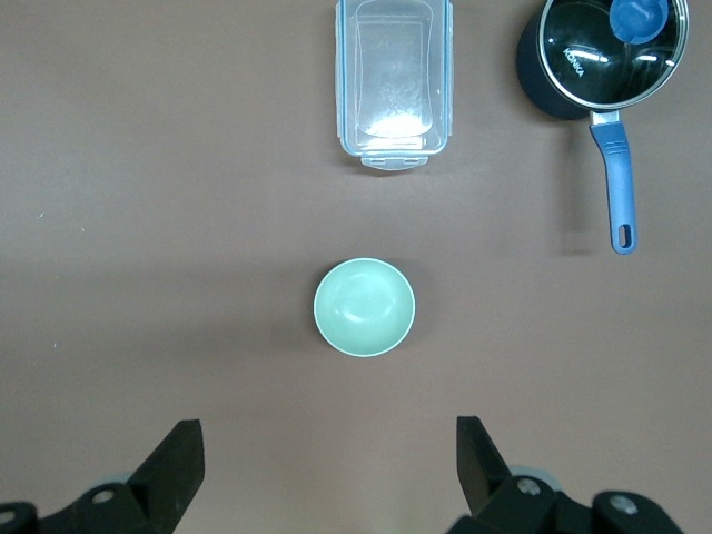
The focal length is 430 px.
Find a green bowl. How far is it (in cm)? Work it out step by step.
Pixel: (364, 300)
Edges: (329, 342), (400, 271)
Span in the image = sqrt((400 - 329)**2 + (342 - 271)**2) = 100 px
Physical span ~ 13.9 cm
Depth = focal length * physical span / span in the image = 430 * 13.9 / 100 = 59.8 cm
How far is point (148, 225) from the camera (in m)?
0.609
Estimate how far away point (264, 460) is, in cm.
65.7
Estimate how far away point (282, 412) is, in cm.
64.9
